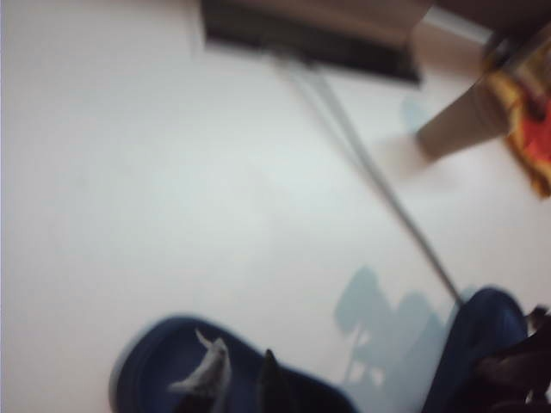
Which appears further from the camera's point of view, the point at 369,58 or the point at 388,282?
the point at 369,58

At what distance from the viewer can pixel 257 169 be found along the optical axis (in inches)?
13.95

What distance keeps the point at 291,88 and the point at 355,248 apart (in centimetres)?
17.7

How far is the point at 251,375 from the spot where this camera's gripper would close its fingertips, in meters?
0.205

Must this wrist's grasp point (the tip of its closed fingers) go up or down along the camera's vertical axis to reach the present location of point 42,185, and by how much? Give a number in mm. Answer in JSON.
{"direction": "up", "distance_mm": 52}

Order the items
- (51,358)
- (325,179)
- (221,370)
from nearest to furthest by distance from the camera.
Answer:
(221,370) < (51,358) < (325,179)

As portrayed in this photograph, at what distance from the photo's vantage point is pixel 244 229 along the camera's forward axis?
331 mm

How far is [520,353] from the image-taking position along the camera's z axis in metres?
0.301

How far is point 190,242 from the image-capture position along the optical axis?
30.2cm

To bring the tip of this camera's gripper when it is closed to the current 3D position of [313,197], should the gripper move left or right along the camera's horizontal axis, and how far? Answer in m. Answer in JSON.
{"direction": "right", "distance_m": 0.040}

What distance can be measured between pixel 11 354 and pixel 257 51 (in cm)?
31.7

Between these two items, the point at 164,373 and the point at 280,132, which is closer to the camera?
the point at 164,373

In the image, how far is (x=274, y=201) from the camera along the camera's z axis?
35.6 centimetres

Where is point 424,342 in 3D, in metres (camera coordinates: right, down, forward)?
(0.150, 0.144, 0.418)

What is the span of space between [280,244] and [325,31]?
0.869 feet

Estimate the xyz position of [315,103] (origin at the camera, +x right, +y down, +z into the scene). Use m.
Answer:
(0.035, -0.111, 0.418)

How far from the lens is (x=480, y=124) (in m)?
0.477

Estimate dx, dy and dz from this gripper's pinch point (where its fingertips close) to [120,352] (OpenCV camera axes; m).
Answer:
(-0.097, 0.057, 0.163)

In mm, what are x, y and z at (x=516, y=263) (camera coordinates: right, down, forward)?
(339, 82, 572)

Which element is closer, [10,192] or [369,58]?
[10,192]

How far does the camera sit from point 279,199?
0.360 m

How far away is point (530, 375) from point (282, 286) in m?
0.207

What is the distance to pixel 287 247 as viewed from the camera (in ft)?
1.158

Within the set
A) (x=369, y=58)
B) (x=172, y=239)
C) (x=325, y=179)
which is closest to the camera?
(x=172, y=239)

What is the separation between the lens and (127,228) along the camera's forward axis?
0.278m

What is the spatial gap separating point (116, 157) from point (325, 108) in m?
0.229

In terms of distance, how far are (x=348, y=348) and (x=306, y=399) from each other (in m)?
0.064
